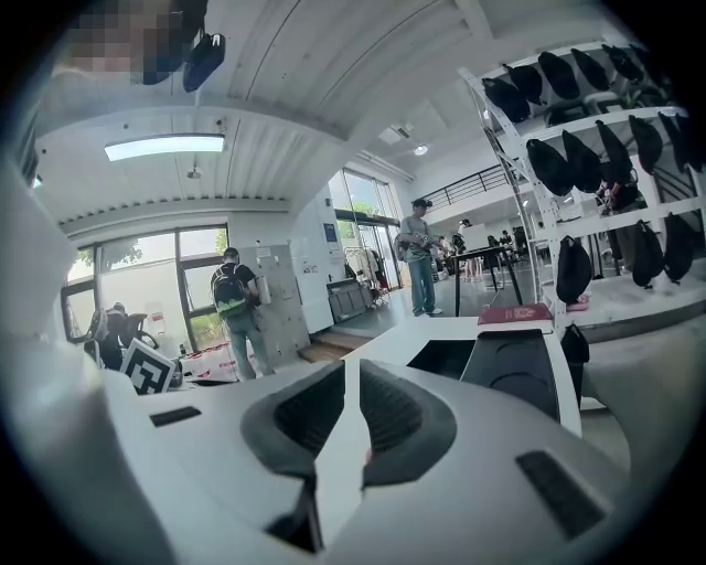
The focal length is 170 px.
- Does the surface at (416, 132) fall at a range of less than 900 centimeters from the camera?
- yes
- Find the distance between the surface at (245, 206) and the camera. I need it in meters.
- ~2.505 meters
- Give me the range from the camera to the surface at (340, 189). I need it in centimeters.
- ~434.0 centimeters
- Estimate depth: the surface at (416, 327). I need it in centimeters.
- ~66.6 centimeters
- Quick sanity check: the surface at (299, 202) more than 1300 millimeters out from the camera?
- yes
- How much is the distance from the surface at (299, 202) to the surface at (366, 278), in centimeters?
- ~223.1 centimeters
